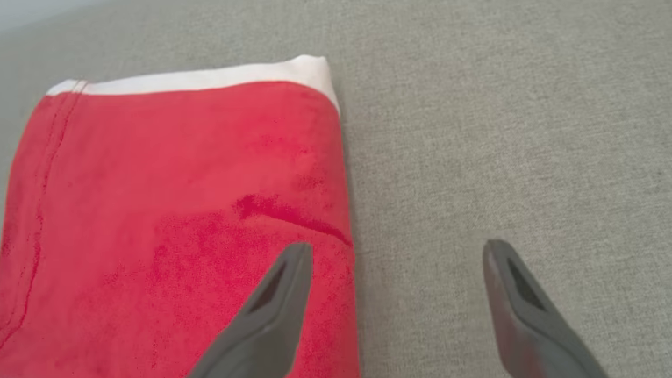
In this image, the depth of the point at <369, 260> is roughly 0.204m.
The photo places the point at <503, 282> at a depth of 0.087m.
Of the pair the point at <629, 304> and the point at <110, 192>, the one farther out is the point at <110, 192>.
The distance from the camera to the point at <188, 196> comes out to 0.194m.
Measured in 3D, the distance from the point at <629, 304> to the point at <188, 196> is 0.195m.
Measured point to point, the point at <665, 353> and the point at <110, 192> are 0.251m apart.
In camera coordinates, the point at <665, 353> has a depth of 0.149m.
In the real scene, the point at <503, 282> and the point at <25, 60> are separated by 0.407m, point to point.
